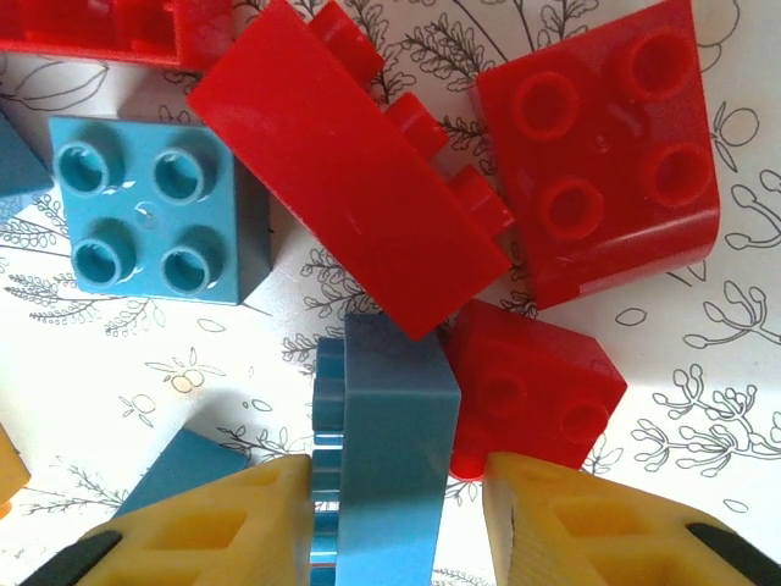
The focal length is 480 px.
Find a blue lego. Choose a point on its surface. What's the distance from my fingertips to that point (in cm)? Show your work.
Where the fingertips would meet: pixel (400, 474), depth ≈ 9.3 cm
Blue lego: pixel (388, 390), depth ≈ 7.7 cm
Ahead = object depth - fingertip depth = 7.7 - 9.3 = -1.6 cm
Right of the fingertips ≈ -0.2 cm
Down from the fingertips ≈ -2.0 cm
Total distance = √(ahead² + right² + down²) = √((-1.6)² + (-0.2)² + (-2.0)²) = 2.6 cm
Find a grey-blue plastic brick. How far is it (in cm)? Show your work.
Location: (391, 451)
Opposite edges: (314, 449), (451, 451)
Size in pixels = √((451 - 314)² + (451 - 449)²) = 137 px
True size ≈ 2.4 cm
Depth = focal length · true size / size in pixels = 480 · 2.4 / 137 = 8.4 cm
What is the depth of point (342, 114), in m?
0.063
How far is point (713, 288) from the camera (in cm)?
10.0
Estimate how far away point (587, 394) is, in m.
0.090
